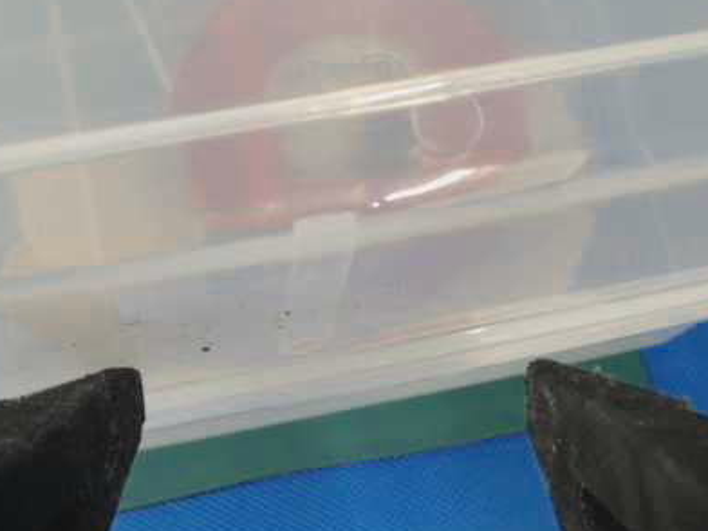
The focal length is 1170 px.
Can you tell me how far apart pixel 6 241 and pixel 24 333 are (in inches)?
0.74

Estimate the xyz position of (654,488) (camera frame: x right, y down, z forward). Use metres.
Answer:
(0.028, 0.021, 0.108)

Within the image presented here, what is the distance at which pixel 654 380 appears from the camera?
291 millimetres

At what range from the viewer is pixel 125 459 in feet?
0.480

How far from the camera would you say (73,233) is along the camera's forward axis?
169 millimetres

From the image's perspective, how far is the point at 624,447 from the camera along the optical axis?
0.116 metres

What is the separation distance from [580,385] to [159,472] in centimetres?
16.7

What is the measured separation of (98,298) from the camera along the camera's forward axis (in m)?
0.176

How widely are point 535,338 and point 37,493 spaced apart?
0.142 m

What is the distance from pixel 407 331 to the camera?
0.227 m

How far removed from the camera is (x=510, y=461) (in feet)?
0.945

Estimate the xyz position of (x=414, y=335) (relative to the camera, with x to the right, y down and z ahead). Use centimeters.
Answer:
(1.2, 1.4, 23.0)

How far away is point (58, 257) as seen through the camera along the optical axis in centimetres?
16.9

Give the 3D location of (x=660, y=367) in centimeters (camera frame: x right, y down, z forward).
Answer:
(7.6, 2.5, 29.2)

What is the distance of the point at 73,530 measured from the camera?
0.129 meters
